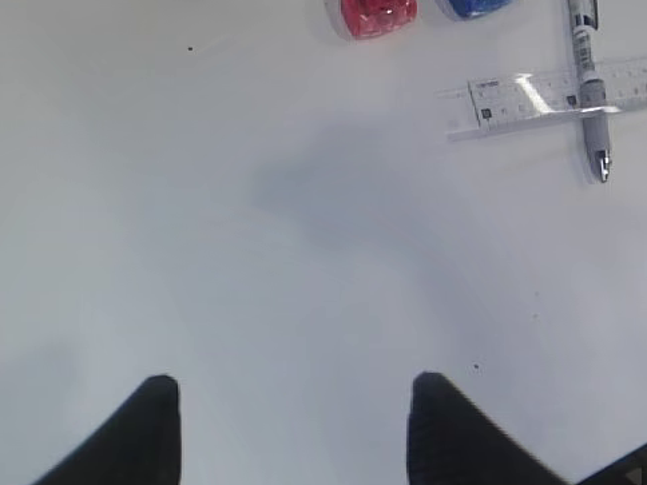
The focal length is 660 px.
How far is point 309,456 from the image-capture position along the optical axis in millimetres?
314

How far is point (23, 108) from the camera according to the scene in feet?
1.121

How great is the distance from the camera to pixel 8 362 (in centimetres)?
31.1

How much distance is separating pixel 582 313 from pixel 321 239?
13.7 cm

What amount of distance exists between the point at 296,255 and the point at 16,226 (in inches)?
5.61

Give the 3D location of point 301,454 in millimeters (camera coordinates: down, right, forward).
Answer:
(102, -11, 314)

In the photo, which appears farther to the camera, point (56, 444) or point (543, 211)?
point (543, 211)

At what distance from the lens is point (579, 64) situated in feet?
1.221

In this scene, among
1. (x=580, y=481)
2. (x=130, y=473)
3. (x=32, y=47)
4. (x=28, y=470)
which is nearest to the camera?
(x=130, y=473)

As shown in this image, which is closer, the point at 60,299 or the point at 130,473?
the point at 130,473

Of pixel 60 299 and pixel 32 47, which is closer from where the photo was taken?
pixel 60 299

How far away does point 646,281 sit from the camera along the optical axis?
0.352 m

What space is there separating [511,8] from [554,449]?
0.239m

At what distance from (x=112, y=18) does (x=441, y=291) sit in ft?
0.759

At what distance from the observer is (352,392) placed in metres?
0.323

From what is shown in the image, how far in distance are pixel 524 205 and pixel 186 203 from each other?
17.8 centimetres

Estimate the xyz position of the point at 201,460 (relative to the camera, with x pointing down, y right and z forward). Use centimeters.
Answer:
(10.3, -5.8, 30.9)

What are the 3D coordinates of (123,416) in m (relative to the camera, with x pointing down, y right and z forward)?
(0.026, -0.030, 0.098)

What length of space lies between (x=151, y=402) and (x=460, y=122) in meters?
0.294

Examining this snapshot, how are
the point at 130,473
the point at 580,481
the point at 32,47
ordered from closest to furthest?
1. the point at 130,473
2. the point at 580,481
3. the point at 32,47

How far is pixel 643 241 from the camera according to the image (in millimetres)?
357

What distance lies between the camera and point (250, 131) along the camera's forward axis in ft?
1.150

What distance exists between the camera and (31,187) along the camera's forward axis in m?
0.332
